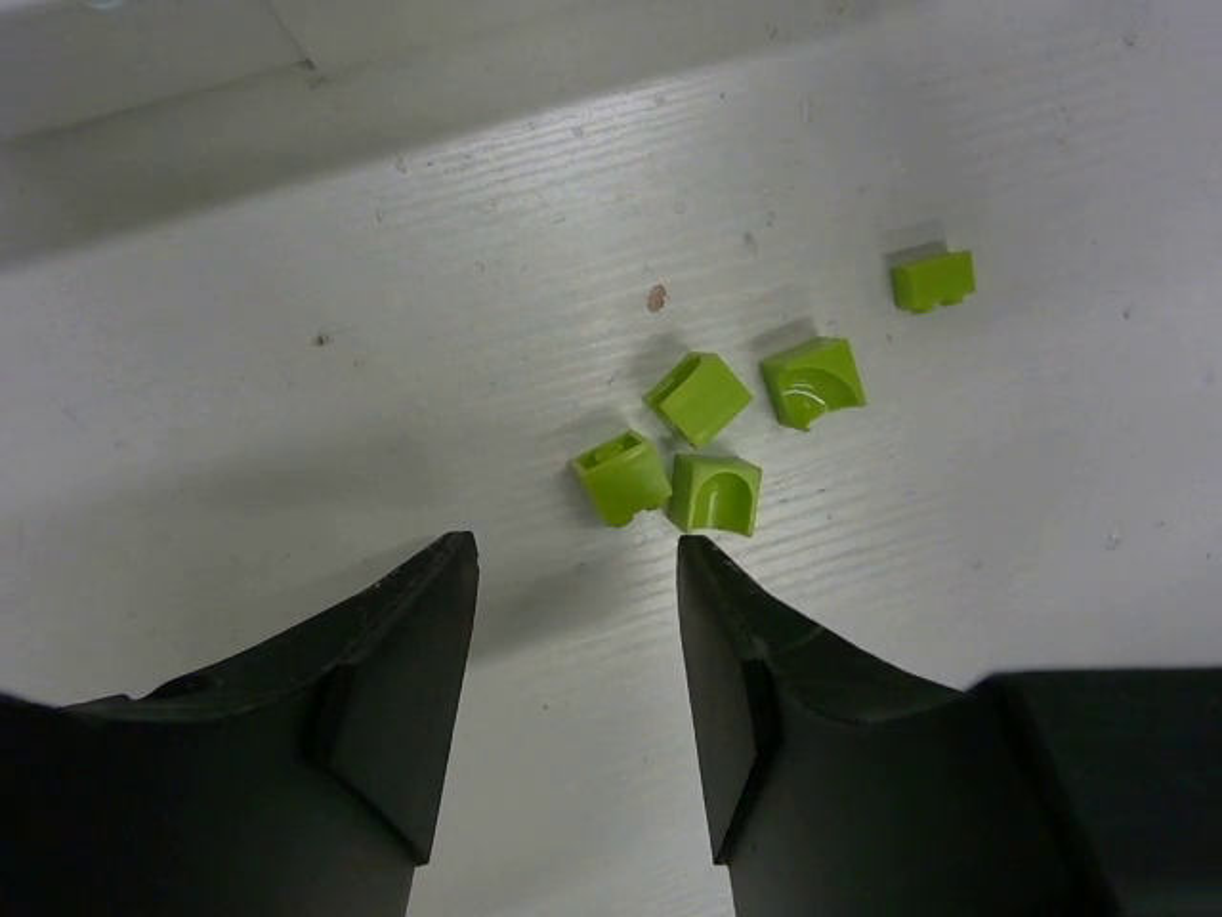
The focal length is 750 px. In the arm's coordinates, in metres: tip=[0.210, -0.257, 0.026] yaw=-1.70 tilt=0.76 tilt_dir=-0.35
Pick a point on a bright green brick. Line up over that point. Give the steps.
Bright green brick: at (701, 396)
Going straight down, the gripper lands at: (571, 528)
Error right in the picture ~ 0.025 m
Error up in the picture ~ 0.031 m
Picture right, in the arm's axes = (cos(yaw), sin(yaw)) = (cos(-1.70), sin(-1.70)) = (-0.129, -0.992)
Picture up, in the arm's axes = (-sin(yaw), cos(yaw)) = (0.992, -0.129)
Move = error right * picture right + error up * picture up = 0.025 * (-0.129, -0.992) + 0.031 * (0.992, -0.129) = (0.028, -0.029) m
New position = tip + move = (0.210, -0.257) + (0.028, -0.029) = (0.238, -0.286) m
Distance to move = sqrt(0.028**2 + (-0.029)**2) = 0.040 m
Already lined up (within 0.02 m)? 0.040 >= 0.02, so no
